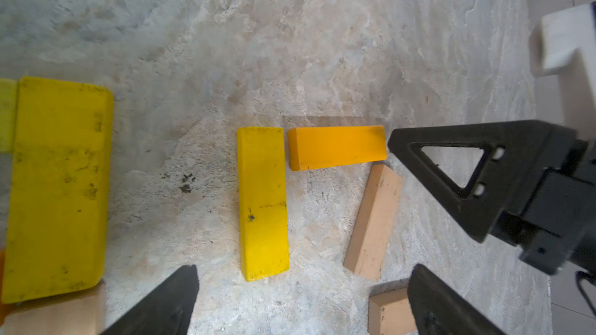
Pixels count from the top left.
**Robot, is the yellow block seen at (x=259, y=142) under 30 mm from your finger tips? True or false?**
False.

